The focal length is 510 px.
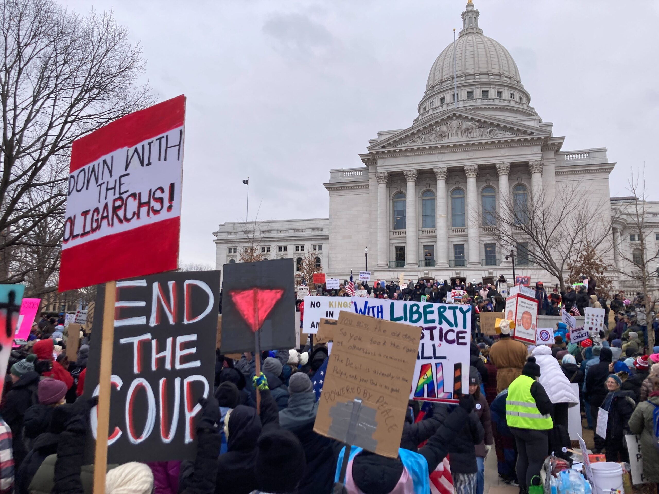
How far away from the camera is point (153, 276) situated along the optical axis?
12.1 ft

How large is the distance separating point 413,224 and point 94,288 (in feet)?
92.0

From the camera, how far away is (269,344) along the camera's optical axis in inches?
189

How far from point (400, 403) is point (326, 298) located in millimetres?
5795

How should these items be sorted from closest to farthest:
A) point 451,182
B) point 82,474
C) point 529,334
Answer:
point 82,474, point 529,334, point 451,182

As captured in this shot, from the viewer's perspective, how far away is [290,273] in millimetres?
5000

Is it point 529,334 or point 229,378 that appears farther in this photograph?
point 529,334

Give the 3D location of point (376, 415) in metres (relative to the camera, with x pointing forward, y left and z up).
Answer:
(3.36, -0.31, -1.10)

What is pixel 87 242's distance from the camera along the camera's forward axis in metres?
3.29

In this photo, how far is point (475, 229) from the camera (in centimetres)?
4691

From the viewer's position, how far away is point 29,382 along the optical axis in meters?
5.29

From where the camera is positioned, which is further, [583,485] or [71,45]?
[71,45]

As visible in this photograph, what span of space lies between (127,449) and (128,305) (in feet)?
3.09

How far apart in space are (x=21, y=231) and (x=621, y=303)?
2277 centimetres

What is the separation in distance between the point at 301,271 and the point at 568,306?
3530 cm

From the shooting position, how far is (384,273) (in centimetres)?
4719

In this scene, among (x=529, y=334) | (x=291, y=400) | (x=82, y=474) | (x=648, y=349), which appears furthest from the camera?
(x=648, y=349)

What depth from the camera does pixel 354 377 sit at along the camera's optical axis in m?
3.49

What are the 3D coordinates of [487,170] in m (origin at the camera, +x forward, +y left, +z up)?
(48.47, -14.92, 7.19)

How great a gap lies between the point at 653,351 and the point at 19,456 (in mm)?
10319

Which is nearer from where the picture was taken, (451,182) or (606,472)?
(606,472)

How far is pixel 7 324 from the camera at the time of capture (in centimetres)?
348

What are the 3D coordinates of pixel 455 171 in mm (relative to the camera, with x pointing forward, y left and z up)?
(49156, -12049, 7190)
